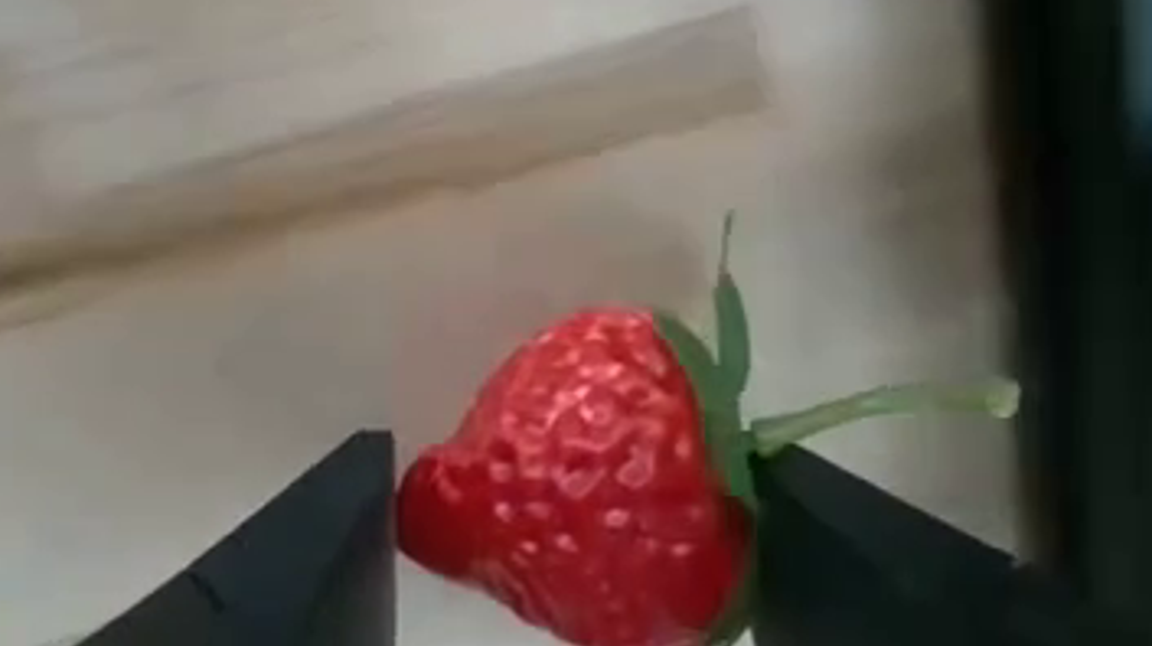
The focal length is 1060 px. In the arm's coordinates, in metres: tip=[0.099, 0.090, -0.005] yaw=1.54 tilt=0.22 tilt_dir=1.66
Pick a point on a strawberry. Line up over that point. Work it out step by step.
Strawberry: at (576, 481)
Going straight down, the gripper lands at: (590, 476)
Offset right in the picture ~ -0.005 m
Offset up in the picture ~ 0.006 m
Picture right, in the arm's axes = (cos(yaw), sin(yaw)) = (cos(1.54), sin(1.54)) = (0.031, 1.000)
Picture up, in the arm's axes = (-sin(yaw), cos(yaw)) = (-1.000, 0.031)
Move = offset right * picture right + offset up * picture up = -0.005 * (0.031, 1.000) + 0.006 * (-1.000, 0.031) = (-0.006, -0.005) m
Goal = tip + move = (0.099, 0.090) + (-0.006, -0.005) = (0.093, 0.085) m
Length of the move = sqrt((-0.006)**2 + (-0.005)**2) = 0.008 m
Already lined up (within 0.02 m)? 0.008 < 0.02, so yes
